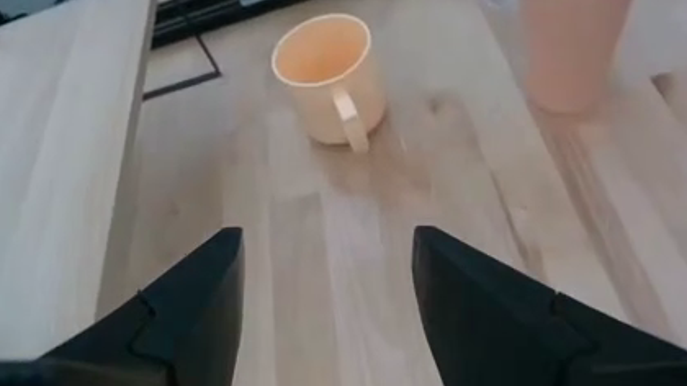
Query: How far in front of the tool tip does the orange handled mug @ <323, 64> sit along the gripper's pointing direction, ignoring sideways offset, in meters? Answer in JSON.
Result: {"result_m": 0.393}
